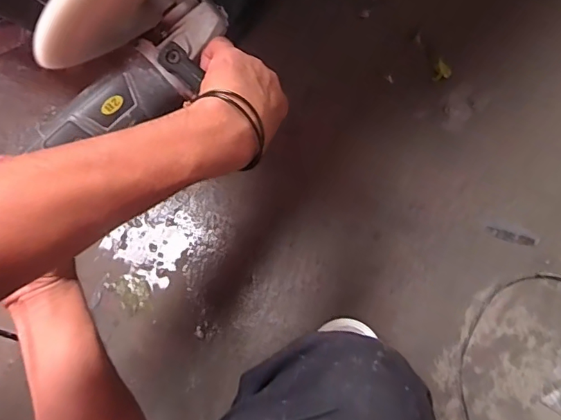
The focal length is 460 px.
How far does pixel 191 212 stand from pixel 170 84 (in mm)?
382

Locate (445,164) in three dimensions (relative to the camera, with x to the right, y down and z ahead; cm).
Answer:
(28.8, -8.2, 78.4)

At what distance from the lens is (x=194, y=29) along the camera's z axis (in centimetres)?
44.7

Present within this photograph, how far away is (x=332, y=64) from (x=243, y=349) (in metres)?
0.511

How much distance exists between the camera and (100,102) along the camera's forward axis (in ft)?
1.452

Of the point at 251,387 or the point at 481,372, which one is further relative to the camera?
the point at 481,372

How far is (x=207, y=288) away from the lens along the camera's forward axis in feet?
2.601

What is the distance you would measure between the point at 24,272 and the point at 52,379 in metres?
0.204

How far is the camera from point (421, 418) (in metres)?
0.404

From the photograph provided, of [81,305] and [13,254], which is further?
[81,305]

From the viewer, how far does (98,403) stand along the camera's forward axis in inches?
17.32

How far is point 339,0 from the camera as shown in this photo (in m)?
0.826

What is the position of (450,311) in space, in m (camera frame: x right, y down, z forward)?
(0.271, 0.156, 0.750)

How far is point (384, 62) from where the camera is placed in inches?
31.99

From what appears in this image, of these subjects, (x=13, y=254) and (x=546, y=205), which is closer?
(x=13, y=254)

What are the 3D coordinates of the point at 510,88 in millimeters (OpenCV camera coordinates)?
(414, -218, 785)

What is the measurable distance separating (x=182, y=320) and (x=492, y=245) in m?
0.516

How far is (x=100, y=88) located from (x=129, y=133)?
0.500 ft

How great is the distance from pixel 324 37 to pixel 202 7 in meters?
0.436

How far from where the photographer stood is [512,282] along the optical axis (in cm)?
74.5

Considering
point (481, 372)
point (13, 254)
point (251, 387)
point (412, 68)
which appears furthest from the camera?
point (412, 68)

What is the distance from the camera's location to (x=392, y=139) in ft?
2.625

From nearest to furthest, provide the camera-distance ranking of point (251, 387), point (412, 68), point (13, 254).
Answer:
point (13, 254)
point (251, 387)
point (412, 68)
